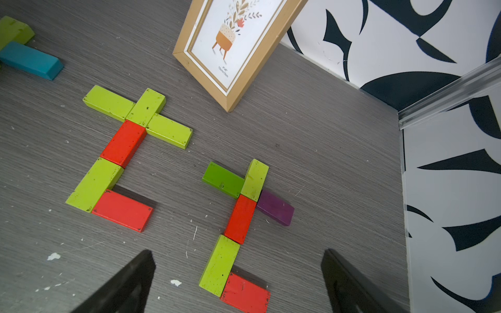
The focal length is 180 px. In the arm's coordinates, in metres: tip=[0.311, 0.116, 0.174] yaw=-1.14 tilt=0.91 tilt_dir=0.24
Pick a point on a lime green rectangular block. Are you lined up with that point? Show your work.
Lime green rectangular block: pixel (218, 268)
Going straight down, the gripper lands at: (214, 248)
Error right in the picture ≈ 0.006 m
Error up in the picture ≈ -0.020 m
Picture right, in the arm's axes = (cos(yaw), sin(yaw)) = (cos(-1.14), sin(-1.14)) = (0.418, -0.909)
Picture up, in the arm's axes = (-sin(yaw), cos(yaw)) = (0.909, 0.418)
Move = error right * picture right + error up * picture up = 0.006 * (0.418, -0.909) + (-0.020) * (0.909, 0.418) = (-0.016, -0.014) m
Target = tip + move = (0.311, 0.116) + (-0.016, -0.014) = (0.295, 0.102) m
Length of the move = sqrt((-0.016)^2 + (-0.014)^2) = 0.021 m
Lined up (within 0.02 m)? 0.021 >= 0.02, so no
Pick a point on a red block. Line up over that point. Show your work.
Red block: pixel (117, 208)
Going straight down, the gripper lands at: (214, 248)
Error right in the picture ≈ -0.122 m
Error up in the picture ≈ 0.042 m
Picture right, in the arm's axes = (cos(yaw), sin(yaw)) = (cos(-1.14), sin(-1.14)) = (0.418, -0.909)
Picture up, in the arm's axes = (-sin(yaw), cos(yaw)) = (0.909, 0.418)
Move = error right * picture right + error up * picture up = -0.122 * (0.418, -0.909) + 0.042 * (0.909, 0.418) = (-0.013, 0.128) m
Target = tip + move = (0.311, 0.116) + (-0.013, 0.128) = (0.298, 0.244) m
Length of the move = sqrt((-0.013)^2 + 0.128^2) = 0.129 m
Lined up before the move (within 0.02 m)? 0.129 >= 0.02, so no
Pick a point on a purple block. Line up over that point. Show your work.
Purple block: pixel (272, 205)
Going straight down, the gripper lands at: (214, 248)
Error right in the picture ≈ 0.084 m
Error up in the picture ≈ 0.055 m
Picture right, in the arm's axes = (cos(yaw), sin(yaw)) = (cos(-1.14), sin(-1.14)) = (0.418, -0.909)
Picture up, in the arm's axes = (-sin(yaw), cos(yaw)) = (0.909, 0.418)
Move = error right * picture right + error up * picture up = 0.084 * (0.418, -0.909) + 0.055 * (0.909, 0.418) = (0.085, -0.053) m
Target = tip + move = (0.311, 0.116) + (0.085, -0.053) = (0.396, 0.063) m
Length of the move = sqrt(0.085^2 + (-0.053)^2) = 0.100 m
Lined up before the move (within 0.02 m)? 0.100 >= 0.02, so no
